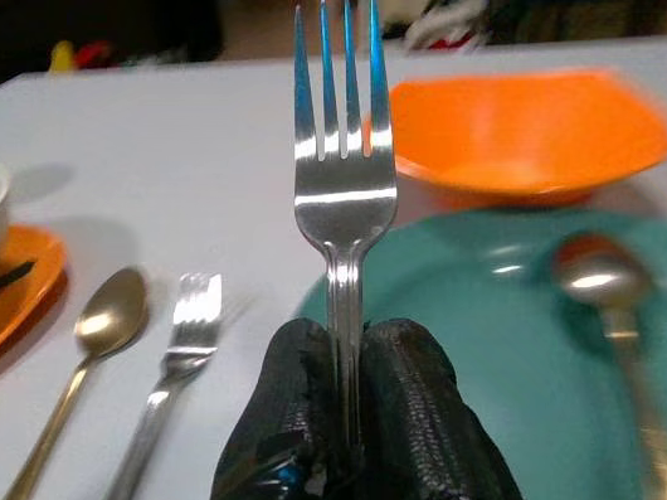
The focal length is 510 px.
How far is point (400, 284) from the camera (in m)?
0.262
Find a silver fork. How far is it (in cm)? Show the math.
Pixel: (346, 192)
Edges: (297, 224), (390, 224)
Apparent size = 390 - 297 = 93 px
Physical size ~ 2.2 cm
Distance from the camera = focal length * physical size / apparent size = 510 * 2.2 / 93 = 12.1 cm
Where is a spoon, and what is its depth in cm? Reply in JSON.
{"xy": [111, 320], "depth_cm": 27.8}
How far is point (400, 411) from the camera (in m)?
0.069
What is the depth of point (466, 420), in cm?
6.7
